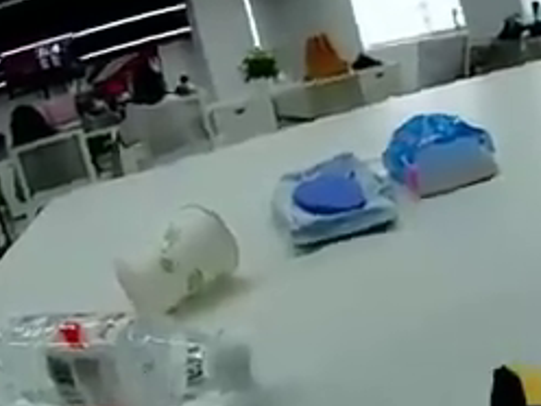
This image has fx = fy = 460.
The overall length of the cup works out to 0.099 m.
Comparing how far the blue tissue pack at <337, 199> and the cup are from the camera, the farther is the blue tissue pack.
